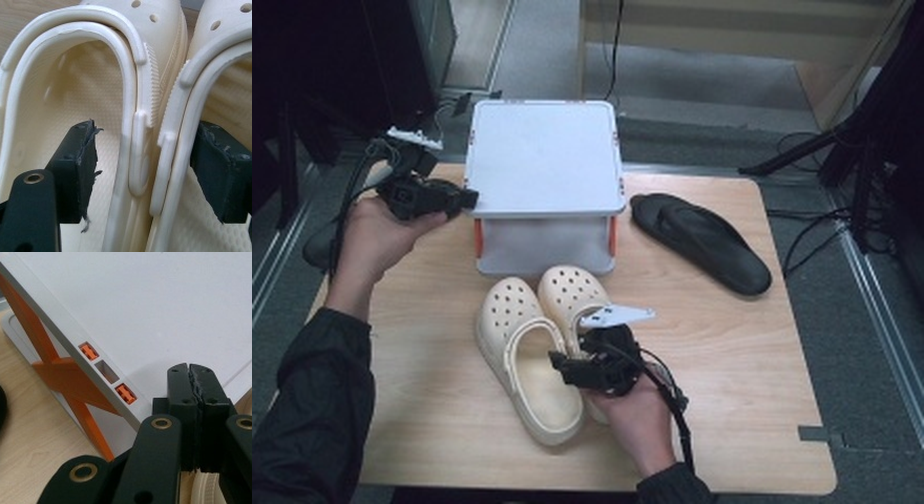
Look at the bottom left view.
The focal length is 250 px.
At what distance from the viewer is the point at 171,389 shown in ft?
0.282

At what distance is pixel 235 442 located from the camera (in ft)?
0.207

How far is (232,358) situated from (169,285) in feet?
0.186

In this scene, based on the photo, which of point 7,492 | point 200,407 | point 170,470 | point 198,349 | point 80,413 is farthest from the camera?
point 7,492

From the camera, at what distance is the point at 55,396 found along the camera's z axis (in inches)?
11.03

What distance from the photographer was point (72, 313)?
4.92 inches

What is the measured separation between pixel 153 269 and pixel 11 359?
0.222m

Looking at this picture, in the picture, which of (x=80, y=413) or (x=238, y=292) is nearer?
(x=238, y=292)

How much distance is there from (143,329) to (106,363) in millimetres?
29

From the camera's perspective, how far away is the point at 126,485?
0.052m

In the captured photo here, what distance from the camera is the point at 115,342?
0.393ft

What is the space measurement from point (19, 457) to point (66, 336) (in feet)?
0.610

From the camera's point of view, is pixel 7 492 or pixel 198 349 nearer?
pixel 198 349

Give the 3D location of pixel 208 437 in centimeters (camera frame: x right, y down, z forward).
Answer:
(2.8, 2.0, 8.0)

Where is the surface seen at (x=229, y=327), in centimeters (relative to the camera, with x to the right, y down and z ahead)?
(5.8, -2.9, 13.1)

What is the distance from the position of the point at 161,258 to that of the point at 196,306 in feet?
0.134

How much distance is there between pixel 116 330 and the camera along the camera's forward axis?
123 millimetres

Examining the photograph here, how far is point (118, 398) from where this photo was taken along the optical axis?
10.4 cm

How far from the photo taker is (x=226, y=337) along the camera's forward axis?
0.128 m

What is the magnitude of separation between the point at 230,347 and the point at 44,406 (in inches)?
8.58

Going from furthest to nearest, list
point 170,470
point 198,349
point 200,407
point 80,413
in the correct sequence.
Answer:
point 80,413, point 198,349, point 200,407, point 170,470

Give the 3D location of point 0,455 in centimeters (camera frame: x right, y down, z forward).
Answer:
(-11.9, 7.5, 25.5)

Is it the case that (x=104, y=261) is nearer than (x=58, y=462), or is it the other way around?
(x=104, y=261)
